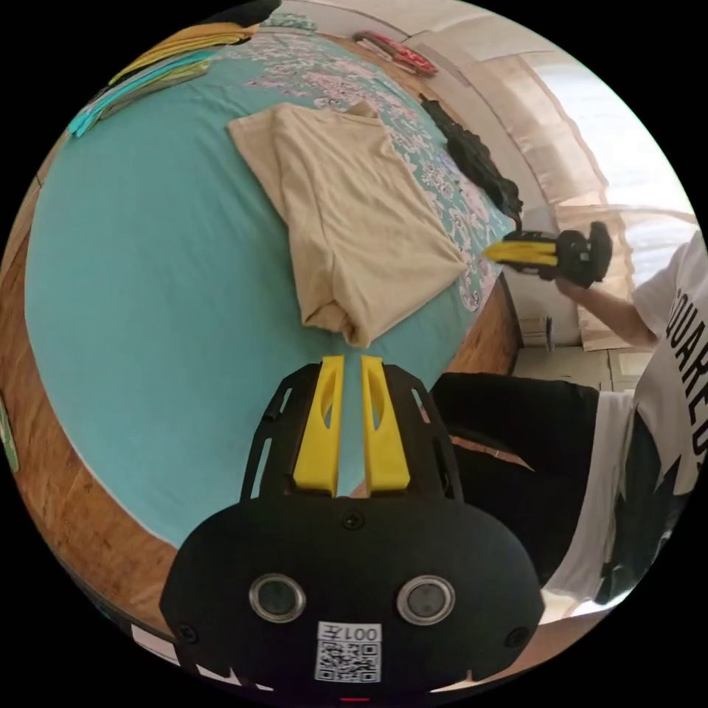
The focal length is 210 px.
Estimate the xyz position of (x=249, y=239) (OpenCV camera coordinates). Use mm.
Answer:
(-85, -95, 135)

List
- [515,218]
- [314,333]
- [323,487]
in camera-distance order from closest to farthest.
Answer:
[323,487], [314,333], [515,218]

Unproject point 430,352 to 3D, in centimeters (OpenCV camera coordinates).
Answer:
(8.3, -0.9, 23.0)

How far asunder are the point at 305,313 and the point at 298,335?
1.8 centimetres

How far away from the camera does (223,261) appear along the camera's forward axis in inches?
4.92

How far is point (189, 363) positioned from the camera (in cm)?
11.3

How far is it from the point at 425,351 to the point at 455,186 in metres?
0.42

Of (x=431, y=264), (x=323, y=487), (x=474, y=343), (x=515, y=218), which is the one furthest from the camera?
(x=474, y=343)

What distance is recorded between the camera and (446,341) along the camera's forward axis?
247 mm

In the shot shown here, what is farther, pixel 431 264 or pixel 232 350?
pixel 431 264

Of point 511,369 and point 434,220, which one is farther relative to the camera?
point 511,369

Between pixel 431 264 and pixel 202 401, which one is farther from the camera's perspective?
pixel 431 264

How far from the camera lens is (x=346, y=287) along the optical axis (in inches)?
5.79

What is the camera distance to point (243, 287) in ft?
0.44

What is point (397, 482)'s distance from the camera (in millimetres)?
61

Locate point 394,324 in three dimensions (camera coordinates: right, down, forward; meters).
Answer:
(0.037, -0.035, 0.202)

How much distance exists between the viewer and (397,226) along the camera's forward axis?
20.8 cm

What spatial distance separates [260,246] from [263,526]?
173mm

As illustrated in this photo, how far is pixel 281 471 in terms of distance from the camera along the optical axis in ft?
0.20

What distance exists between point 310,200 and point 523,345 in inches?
93.36

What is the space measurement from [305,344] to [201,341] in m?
0.08

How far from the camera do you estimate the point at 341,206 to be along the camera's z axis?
17.0 cm

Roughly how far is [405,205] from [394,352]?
0.19m
